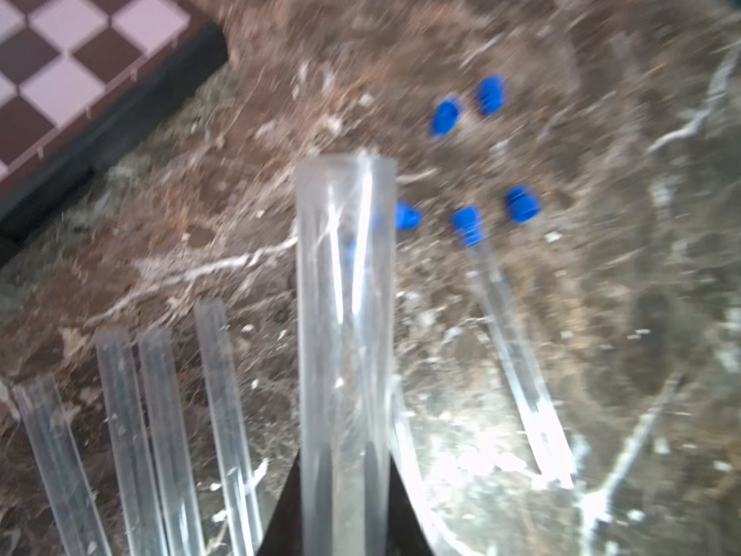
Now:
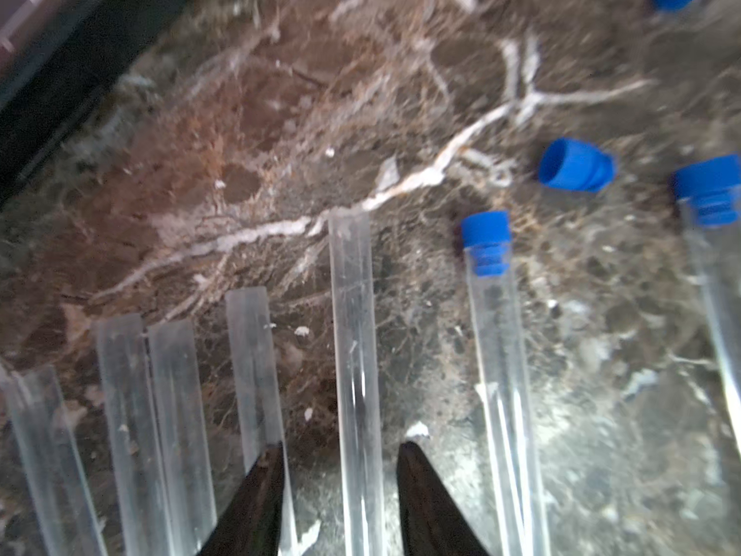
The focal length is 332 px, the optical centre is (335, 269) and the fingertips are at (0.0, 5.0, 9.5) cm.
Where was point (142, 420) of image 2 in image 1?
[129, 406]
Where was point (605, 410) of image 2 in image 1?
[435, 354]
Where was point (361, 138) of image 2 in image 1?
[279, 204]
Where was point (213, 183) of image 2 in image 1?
[181, 236]
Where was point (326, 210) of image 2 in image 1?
[260, 248]
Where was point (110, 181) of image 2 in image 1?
[101, 238]
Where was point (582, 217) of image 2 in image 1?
[411, 243]
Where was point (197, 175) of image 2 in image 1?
[169, 231]
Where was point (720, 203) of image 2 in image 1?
[472, 230]
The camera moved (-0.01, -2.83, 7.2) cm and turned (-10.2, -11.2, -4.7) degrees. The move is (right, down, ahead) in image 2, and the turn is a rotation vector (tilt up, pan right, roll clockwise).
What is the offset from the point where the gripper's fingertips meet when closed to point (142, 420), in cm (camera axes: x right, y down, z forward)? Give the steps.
In image 1: (129, 406)
Lens distortion: small
Without the rotation = (129, 406) rotated by (10.2, 11.2, 4.7) degrees = (211, 320)
Shift in y = 320 - 420 = -100 px
Pixels from centre = 320 - 269 = 51 px
Depth = (focal length * move down - pixels from centre * move ahead) / shift = (332 * (-2.83) - 51 * 7.2) / (-100) = (-939.56 - 367.2) / (-100) = -1306.76 / (-100) = 13.1 cm
Right of the camera ~ -7.6 cm
Down from the camera ~ 5.6 cm
From the fingertips = (right, down, depth) - fingertips = (-7.6, 5.6, 13.1) - (0.0, 5.0, 9.5) = (-7.6, 0.6, 3.6) cm
Would closing now pinch that exact spot? no
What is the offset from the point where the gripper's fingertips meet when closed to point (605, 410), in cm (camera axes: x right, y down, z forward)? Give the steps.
In image 1: (435, 354)
Lens distortion: small
Without the rotation = (435, 354) rotated by (10.2, 11.2, 4.7) degrees = (501, 308)
Shift in x = 501 - 605 = -104 px
Pixels from centre = 501 - 335 = 166 px
Depth = (focal length * move right - pixels from centre * move ahead) / shift = (332 * (-0.01) - 166 * 7.2) / (-104) = (-3.32 - 1195.2) / (-104) = -1198.52 / (-104) = 11.5 cm
Right of the camera ~ 9.4 cm
Down from the camera ~ 4.6 cm
From the fingertips = (right, down, depth) - fingertips = (9.4, 4.6, 11.5) - (0.0, 5.0, 9.5) = (9.4, -0.4, 2.0) cm
Would closing now pinch that exact spot? no
